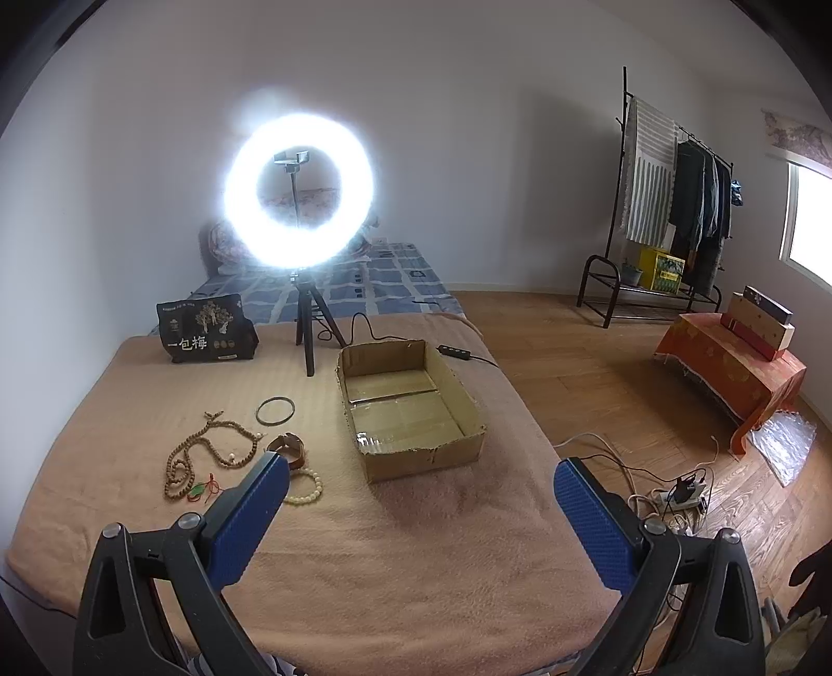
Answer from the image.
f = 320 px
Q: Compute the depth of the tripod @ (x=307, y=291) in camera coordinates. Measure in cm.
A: 58.0 centimetres
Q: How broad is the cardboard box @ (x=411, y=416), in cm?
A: 18.9 centimetres
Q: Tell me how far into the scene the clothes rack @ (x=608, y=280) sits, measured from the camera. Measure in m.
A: 1.707 metres
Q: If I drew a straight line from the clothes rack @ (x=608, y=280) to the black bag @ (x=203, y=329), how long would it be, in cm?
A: 204.9 centimetres
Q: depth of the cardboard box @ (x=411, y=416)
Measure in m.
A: 0.500 metres
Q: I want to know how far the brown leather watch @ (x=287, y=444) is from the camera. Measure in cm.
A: 42.9 centimetres
